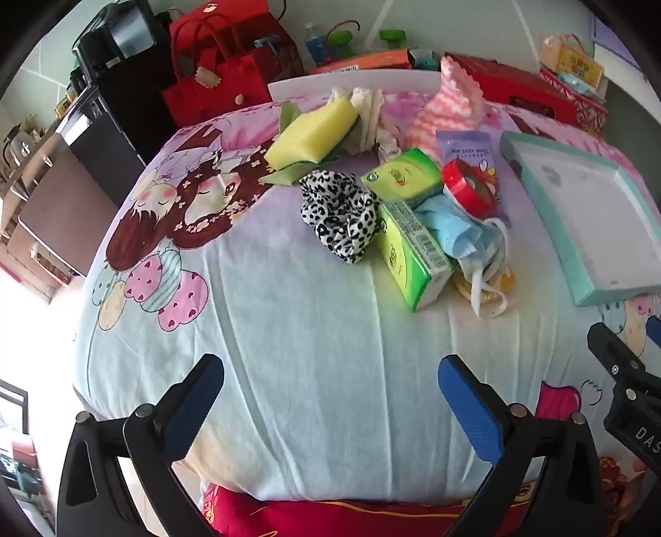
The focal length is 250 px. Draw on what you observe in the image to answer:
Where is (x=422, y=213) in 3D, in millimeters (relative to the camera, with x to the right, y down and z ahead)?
(69, -53, 175)

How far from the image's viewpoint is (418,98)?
344 mm

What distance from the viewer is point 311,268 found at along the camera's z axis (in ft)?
0.67

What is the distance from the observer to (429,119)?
0.23 meters

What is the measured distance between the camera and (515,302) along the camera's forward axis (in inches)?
6.30

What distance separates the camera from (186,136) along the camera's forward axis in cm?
39.3

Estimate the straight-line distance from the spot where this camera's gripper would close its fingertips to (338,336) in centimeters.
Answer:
4.4

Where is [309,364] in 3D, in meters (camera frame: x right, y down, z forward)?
(-0.014, 0.055, 0.168)

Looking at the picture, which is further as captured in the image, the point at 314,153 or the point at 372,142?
the point at 372,142

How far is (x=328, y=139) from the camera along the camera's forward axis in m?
0.20

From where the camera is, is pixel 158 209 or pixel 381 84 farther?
pixel 381 84

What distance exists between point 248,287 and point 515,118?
1.671 feet

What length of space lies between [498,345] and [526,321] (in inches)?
1.35

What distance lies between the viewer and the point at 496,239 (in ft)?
0.46

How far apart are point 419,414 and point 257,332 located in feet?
0.43

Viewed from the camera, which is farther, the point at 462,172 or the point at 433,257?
the point at 462,172

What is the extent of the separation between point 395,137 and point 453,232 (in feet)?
0.48

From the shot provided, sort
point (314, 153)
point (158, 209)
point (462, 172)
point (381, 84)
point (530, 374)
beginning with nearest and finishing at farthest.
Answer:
1. point (530, 374)
2. point (462, 172)
3. point (314, 153)
4. point (158, 209)
5. point (381, 84)

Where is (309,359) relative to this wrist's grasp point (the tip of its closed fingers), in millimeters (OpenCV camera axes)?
(-13, 17, 39)

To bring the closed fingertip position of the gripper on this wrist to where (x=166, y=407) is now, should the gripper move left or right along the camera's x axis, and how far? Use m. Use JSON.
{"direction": "left", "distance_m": 0.054}

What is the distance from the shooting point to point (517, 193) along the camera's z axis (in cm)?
20.9

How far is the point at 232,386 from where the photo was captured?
0.17 metres

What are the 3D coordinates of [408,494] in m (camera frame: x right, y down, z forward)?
(0.050, 0.134, 0.114)

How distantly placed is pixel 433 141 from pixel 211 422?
1.066 ft

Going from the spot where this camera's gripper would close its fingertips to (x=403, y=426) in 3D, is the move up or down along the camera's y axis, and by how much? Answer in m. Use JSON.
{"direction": "down", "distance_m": 0.055}

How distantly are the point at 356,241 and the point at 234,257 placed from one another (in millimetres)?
121

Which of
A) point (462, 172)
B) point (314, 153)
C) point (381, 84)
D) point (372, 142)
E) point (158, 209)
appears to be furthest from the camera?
point (381, 84)
